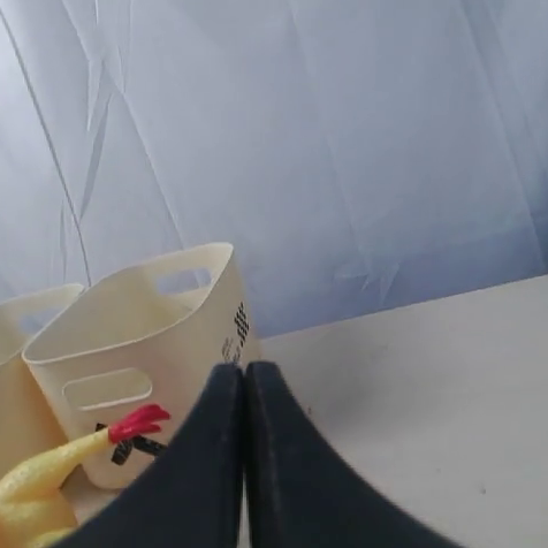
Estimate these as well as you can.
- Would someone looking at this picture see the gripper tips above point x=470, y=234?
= no
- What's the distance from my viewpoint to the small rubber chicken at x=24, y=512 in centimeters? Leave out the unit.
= 42.1
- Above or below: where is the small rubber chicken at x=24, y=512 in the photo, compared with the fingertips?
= below
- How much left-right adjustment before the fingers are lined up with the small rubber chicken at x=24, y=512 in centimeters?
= 15.8 left
